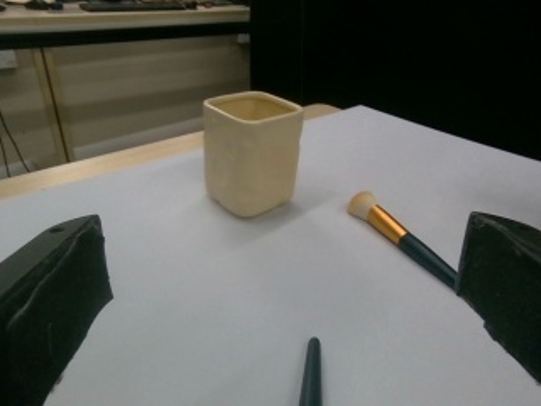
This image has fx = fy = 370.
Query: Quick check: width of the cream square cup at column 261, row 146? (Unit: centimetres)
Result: I'd say 9.5 cm.
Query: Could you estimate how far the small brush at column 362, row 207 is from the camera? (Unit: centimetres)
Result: Maybe 38.6 cm.
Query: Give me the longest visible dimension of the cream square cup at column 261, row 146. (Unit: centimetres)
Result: I'd say 13.7 cm.
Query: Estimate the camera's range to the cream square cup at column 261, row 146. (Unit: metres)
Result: About 0.339 m.
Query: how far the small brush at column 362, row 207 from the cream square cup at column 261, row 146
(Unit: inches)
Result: Best guess: 5.2 in.
